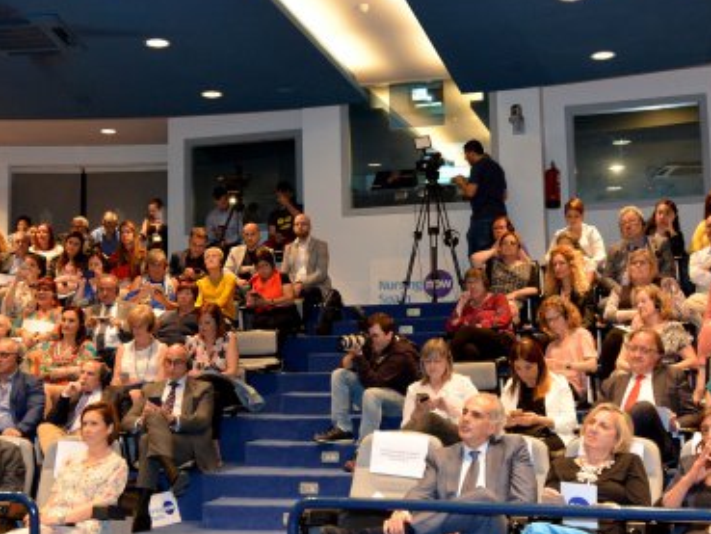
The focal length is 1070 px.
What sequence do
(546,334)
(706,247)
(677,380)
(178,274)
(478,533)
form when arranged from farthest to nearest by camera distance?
(178,274), (706,247), (546,334), (677,380), (478,533)

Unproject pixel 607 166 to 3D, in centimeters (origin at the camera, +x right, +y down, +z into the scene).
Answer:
(246, -98, 1052)

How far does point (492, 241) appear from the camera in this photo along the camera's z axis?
387 inches

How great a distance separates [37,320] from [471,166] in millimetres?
4182

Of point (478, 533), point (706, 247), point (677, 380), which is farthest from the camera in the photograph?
point (706, 247)

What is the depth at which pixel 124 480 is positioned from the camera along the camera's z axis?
5356 mm

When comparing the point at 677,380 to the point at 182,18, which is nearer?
the point at 677,380

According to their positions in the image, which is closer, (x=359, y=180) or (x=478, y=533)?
(x=478, y=533)

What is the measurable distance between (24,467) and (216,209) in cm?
638

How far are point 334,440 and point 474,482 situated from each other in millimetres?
2063

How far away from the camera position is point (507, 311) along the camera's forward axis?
24.7 feet

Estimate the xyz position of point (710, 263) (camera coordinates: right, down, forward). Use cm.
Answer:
(264, -3, 805)

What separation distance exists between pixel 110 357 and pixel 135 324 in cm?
80

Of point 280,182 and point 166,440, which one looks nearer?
point 166,440

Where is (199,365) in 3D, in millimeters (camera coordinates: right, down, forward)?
(-1049, 661, 7180)

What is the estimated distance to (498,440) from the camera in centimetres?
466

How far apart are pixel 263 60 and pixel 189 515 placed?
454cm

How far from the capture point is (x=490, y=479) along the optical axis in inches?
180

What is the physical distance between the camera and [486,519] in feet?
14.0

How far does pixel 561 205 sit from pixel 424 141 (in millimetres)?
1471

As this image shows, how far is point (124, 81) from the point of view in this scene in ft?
32.3

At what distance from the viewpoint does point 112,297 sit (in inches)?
340

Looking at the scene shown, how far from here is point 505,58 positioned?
9474 mm
